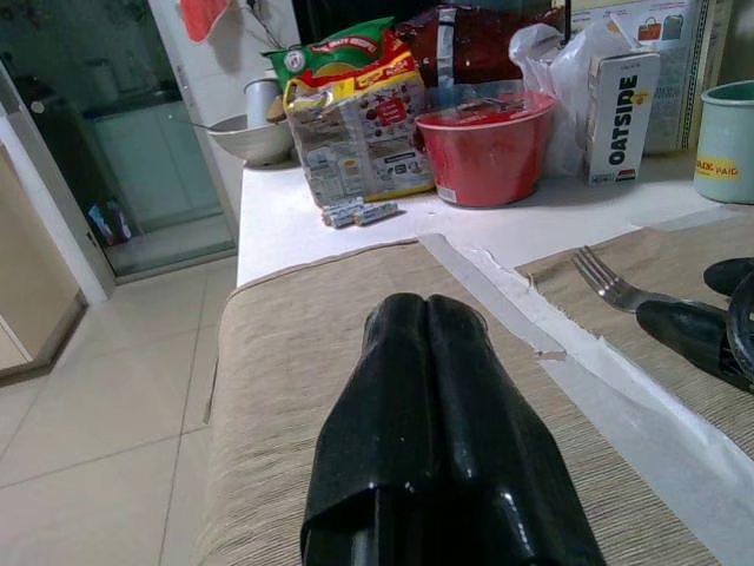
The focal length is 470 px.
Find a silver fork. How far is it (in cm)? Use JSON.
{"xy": [619, 294], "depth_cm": 31.4}
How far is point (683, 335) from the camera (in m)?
0.25
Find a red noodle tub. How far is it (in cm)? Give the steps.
Pixel: (488, 142)
Opposite edges: (434, 167), (545, 137)
Size in the image = sqrt((545 - 434)^2 + (167 - 137)^2) = 115 px
True size ≈ 10.9 cm
Distance = focal length * true size / size in the image = 470 * 10.9 / 115 = 44.5 cm
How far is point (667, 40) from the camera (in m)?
0.45
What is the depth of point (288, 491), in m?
0.22
